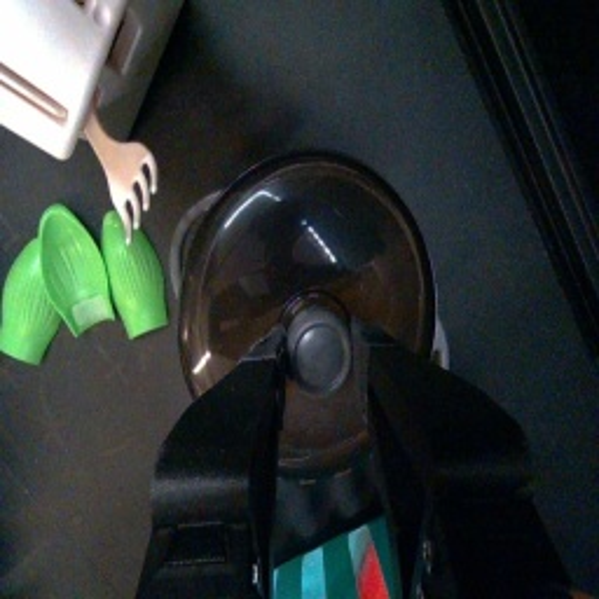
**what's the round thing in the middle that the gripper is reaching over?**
it's a dark see-through lid with a round knob on top.

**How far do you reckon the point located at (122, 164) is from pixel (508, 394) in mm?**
255

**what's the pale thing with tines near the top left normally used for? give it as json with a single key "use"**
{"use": "picking up food"}

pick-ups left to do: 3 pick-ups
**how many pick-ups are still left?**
there are 3 pick-ups left to do.

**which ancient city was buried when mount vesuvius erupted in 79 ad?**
pompeii was buried by that eruption, along with nearby towns like herculaneum.

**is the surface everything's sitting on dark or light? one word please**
dark

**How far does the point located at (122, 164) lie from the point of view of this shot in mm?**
134

